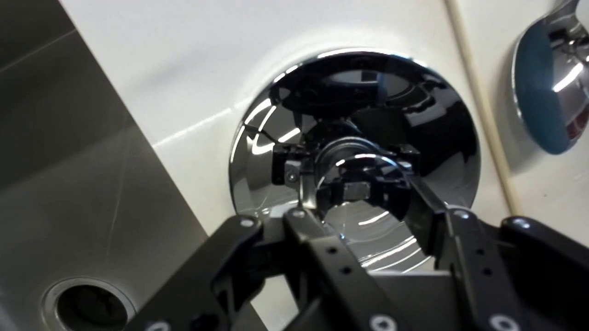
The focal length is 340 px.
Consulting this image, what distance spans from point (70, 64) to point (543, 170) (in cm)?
38.9

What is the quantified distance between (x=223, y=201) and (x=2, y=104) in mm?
299

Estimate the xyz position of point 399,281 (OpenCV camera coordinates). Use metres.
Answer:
(0.028, 0.032, 0.093)

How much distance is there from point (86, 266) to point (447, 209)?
0.417m

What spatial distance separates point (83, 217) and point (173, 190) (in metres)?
0.109

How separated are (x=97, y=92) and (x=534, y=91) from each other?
35.2 cm

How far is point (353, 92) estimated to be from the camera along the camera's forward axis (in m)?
0.162

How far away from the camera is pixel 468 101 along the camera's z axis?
176 mm

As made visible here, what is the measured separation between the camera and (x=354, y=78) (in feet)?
0.523

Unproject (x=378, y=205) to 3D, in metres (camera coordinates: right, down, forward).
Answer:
(0.039, 0.018, 0.160)

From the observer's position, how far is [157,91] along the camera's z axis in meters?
0.172

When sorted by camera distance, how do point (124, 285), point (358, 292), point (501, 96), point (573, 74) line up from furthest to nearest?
1. point (124, 285)
2. point (501, 96)
3. point (573, 74)
4. point (358, 292)

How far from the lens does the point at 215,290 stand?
0.291 feet

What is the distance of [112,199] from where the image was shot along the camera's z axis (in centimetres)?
36.8

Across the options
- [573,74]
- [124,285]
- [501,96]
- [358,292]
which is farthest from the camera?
[124,285]

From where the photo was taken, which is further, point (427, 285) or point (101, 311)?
point (101, 311)

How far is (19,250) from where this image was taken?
0.391 m

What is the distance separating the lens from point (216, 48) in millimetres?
165

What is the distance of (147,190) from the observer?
1.194ft

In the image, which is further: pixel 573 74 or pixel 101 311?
pixel 101 311

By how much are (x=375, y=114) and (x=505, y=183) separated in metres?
0.089

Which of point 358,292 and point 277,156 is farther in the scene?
point 277,156

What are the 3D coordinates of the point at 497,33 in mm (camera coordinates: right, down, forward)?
(98, -65, 165)
